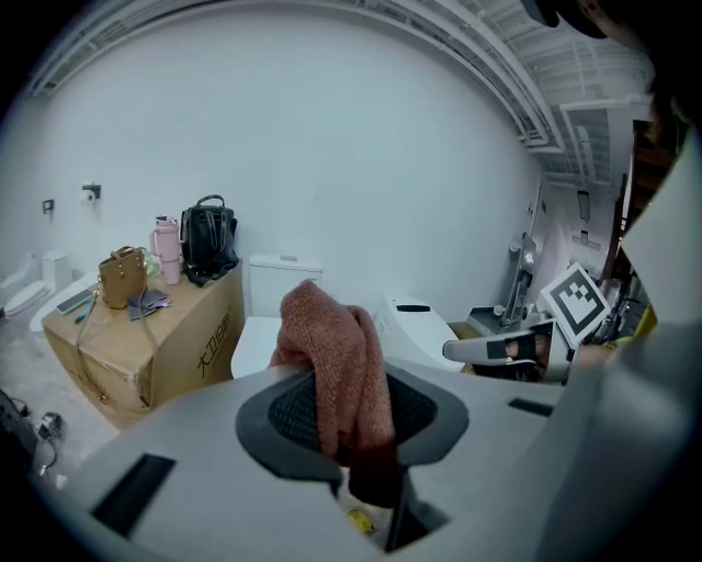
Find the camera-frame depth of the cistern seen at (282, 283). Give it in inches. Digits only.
30.1

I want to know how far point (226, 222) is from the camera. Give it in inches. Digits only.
25.4

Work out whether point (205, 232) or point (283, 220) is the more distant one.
point (283, 220)

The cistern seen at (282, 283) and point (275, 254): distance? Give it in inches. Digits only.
9.5

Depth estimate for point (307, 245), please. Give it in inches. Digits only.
37.0

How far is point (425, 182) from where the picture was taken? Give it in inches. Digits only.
39.6

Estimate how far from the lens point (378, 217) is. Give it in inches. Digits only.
39.6

